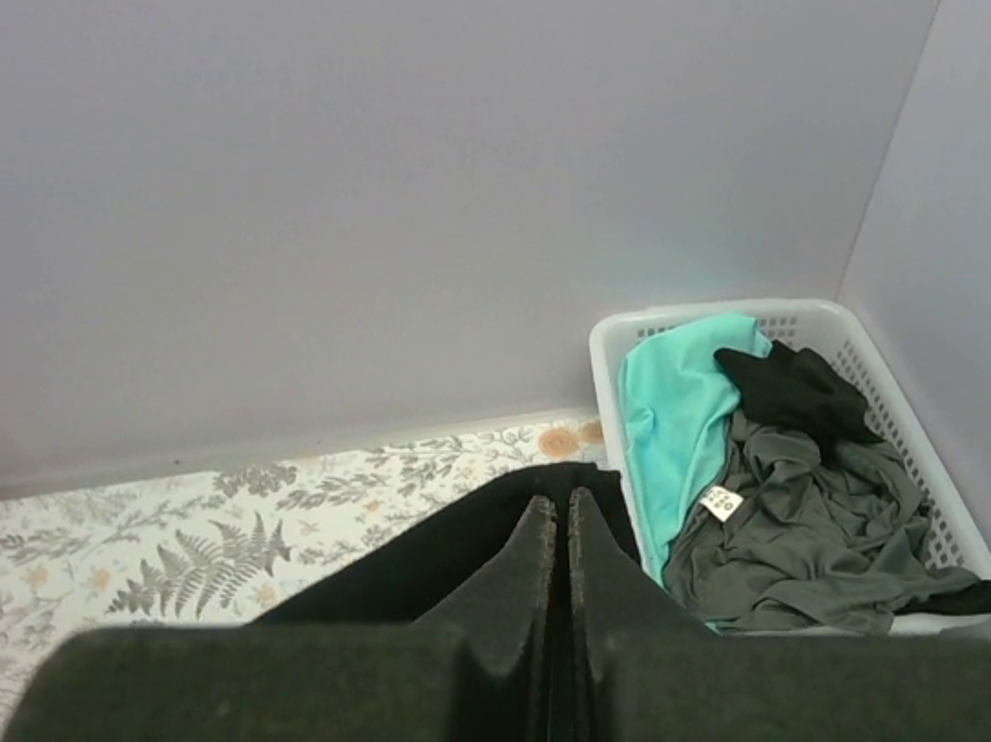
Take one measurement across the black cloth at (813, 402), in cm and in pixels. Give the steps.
True size ≈ 15.9 cm
Endpoints: (718, 350), (880, 439)
Size in the image = √((880 − 718)² + (439 − 350)²) = 185 px
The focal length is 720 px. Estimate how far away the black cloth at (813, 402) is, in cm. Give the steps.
Distance = focal length × true size / size in the image = 720 × 15.9 / 185 = 61.9 cm
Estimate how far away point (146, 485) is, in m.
0.703
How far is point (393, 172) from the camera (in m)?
0.554
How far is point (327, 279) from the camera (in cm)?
61.3
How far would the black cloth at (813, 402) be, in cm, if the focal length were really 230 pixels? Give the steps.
Distance = focal length × true size / size in the image = 230 × 15.9 / 185 = 19.8 cm
